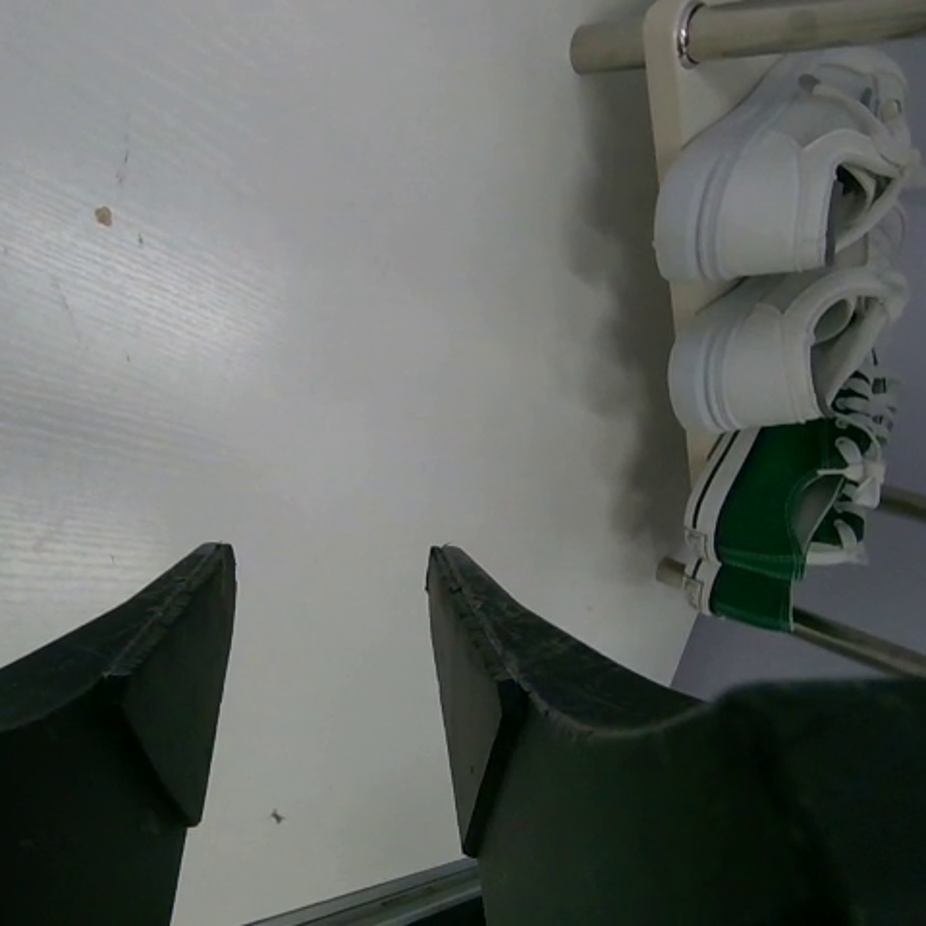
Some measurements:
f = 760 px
Q1. Can you tell me the distance from the gripper's fingers to the white sneaker at [751, 207]?
A1. 32.7 cm

